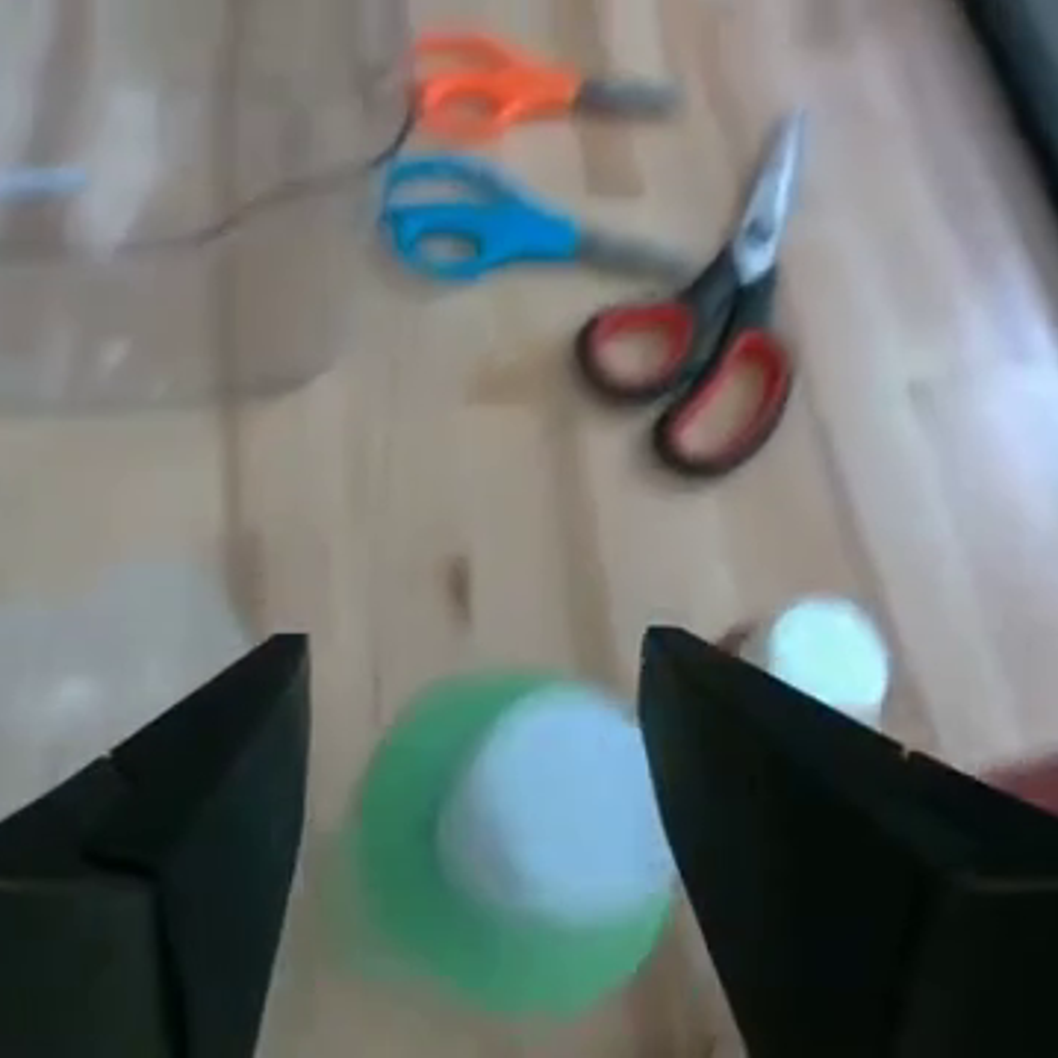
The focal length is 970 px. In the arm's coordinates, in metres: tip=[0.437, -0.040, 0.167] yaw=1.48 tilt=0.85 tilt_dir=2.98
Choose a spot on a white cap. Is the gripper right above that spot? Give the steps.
White cap: at (520, 838)
Going straight down, the gripper lands at: (460, 760)
Offset right in the image ≈ 0.009 m
Offset up in the image ≈ -0.011 m
Image right, in the arm's axes = (cos(yaw), sin(yaw)) = (cos(1.48), sin(1.48)) = (0.091, 0.996)
Image up, in the arm's axes = (-sin(yaw), cos(yaw)) = (-0.996, 0.091)
Move = offset right × image right + offset up × image up = 0.009 × (0.091, 0.996) + (-0.011) × (-0.996, 0.091) = (0.012, 0.008) m
New position = tip + move = (0.437, -0.040) + (0.012, 0.008) = (0.449, -0.032) m
Distance to move = √(0.012² + 0.008²) = 0.014 m
Lined up (within 0.02 m)? 0.014 < 0.02, so yes
